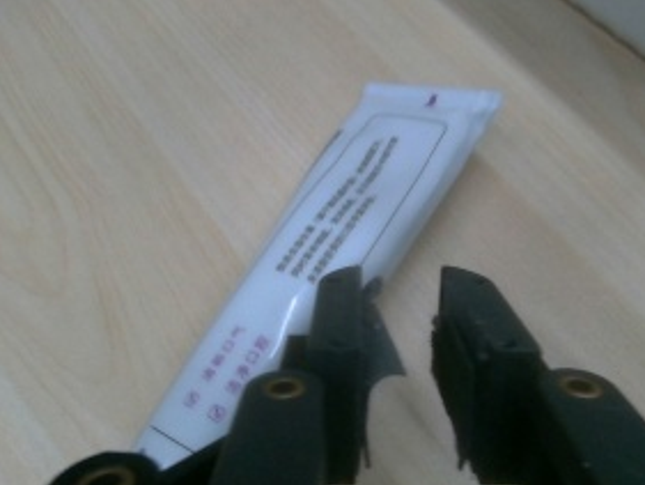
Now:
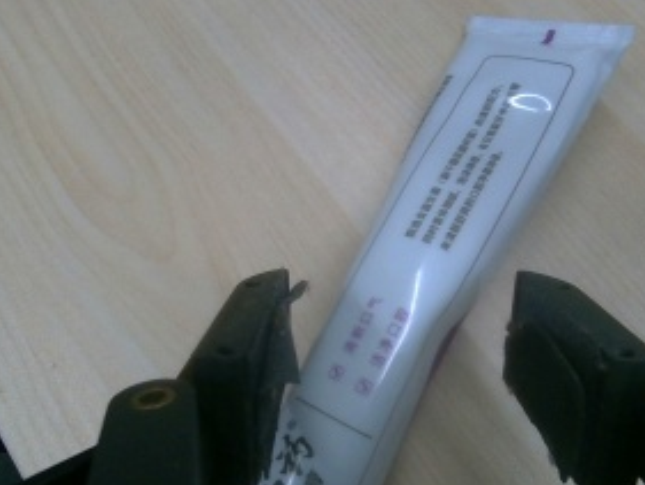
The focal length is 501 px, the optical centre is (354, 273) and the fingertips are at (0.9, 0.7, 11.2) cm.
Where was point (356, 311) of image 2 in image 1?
[220, 340]
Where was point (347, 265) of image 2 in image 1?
[224, 299]
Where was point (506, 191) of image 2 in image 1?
[376, 230]
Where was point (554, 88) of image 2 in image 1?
[429, 142]
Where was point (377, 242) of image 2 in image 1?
[250, 276]
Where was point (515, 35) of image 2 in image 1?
[403, 98]
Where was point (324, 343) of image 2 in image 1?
[186, 371]
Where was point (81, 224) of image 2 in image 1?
out of view
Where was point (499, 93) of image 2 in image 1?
[380, 145]
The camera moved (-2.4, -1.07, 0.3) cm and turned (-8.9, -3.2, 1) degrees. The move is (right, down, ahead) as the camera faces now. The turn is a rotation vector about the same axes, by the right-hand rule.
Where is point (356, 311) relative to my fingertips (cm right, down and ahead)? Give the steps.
Match in image 1: (220, 340)
Lens distortion: small
Without the rotation = (220, 340) rotated by (8.9, 3.2, -1) degrees = (251, 263)
Disparity in x = 251 - 356 = -105 px
Pixels from centre = 251 - 354 = -103 px
Depth = (focal length * move right - pixels from centre * move ahead) / disparity = (501 * (-2.4) - (-103) * 0.3) / (-105) = (-1202.4 - (-30.9)) / (-105) = -1171.5 / (-105) = 11.2 cm
Right of the camera = (x - centre x) * depth / focal length = (356 - 354) * 11.2 / 501 = 0.0 cm
Down from the camera = (y - centre y) * depth / focal length = (311 - 273) * 11.2 / 501 = 0.8 cm
From the fingertips = (right, down, depth) - fingertips = (0.0, 0.8, 11.2) - (0.9, 0.7, 11.2) = (-0.9, 0.1, 0.0) cm
If I closed now, would that point be between the fingertips? yes
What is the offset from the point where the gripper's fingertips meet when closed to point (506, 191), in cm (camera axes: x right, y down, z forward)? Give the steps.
Match in image 1: (376, 230)
Lens distortion: small
Without the rotation = (376, 230) rotated by (8.9, 3.2, -1) degrees = (404, 149)
Disparity in x = 404 - 506 = -102 px
Pixels from centre = 404 - 354 = 50 px
Depth = (focal length * move right - pixels from centre * move ahead) / disparity = (501 * (-2.4) - 50 * 0.3) / (-102) = (-1202.4 - 15) / (-102) = -1217.4 / (-102) = 11.9 cm
Right of the camera = (x - centre x) * depth / focal length = (506 - 354) * 11.9 / 501 = 3.6 cm
Down from the camera = (y - centre y) * depth / focal length = (191 - 273) * 11.9 / 501 = -1.9 cm
From the fingertips = (right, down, depth) - fingertips = (3.6, -1.9, 11.9) - (0.9, 0.7, 11.2) = (2.7, -2.6, 0.7) cm
If I closed now, would that point be between the fingertips? no
